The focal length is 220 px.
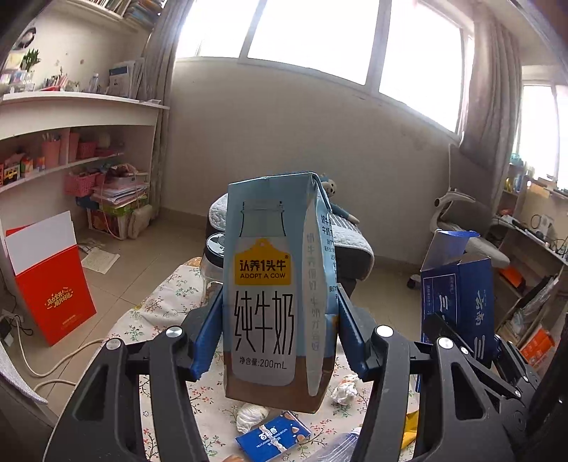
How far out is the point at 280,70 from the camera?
96.4 cm

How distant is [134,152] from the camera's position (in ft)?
3.352

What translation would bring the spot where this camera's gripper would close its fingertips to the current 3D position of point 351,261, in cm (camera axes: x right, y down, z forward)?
(23.2, 5.0, 54.9)

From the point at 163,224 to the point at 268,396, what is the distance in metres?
1.383

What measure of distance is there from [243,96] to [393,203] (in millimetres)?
1091

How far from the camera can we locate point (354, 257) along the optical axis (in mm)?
671

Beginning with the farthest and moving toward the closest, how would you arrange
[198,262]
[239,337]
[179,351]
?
[198,262], [239,337], [179,351]

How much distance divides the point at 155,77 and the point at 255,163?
815 mm

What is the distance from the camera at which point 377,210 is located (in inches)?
49.47

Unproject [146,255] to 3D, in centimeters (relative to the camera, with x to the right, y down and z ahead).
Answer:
(-66.0, 9.9, 94.2)

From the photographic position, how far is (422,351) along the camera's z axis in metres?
0.067

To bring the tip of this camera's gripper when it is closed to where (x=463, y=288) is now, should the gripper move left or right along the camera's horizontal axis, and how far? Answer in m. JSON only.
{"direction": "right", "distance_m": 0.127}

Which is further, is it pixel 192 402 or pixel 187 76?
pixel 187 76

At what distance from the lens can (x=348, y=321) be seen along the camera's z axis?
0.086m

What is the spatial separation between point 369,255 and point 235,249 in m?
0.642

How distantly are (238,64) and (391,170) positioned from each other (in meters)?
1.094

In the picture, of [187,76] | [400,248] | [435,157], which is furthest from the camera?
[400,248]

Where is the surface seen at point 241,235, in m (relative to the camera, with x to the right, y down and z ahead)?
(-0.019, 0.000, 0.106)

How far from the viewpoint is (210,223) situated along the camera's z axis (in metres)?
0.673

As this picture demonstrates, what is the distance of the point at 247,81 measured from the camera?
39.05 inches

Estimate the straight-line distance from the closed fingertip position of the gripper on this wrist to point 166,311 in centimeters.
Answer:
36.2

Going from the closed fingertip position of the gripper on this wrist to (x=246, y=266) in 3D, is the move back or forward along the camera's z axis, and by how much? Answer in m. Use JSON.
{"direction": "back", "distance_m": 0.028}

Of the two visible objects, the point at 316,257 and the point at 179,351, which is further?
the point at 316,257

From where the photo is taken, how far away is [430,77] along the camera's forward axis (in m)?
0.900

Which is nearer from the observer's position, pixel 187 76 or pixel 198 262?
pixel 198 262

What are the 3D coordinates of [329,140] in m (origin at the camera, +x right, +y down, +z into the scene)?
(0.276, -0.525, 1.111)

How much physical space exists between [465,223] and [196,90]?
1.823 meters
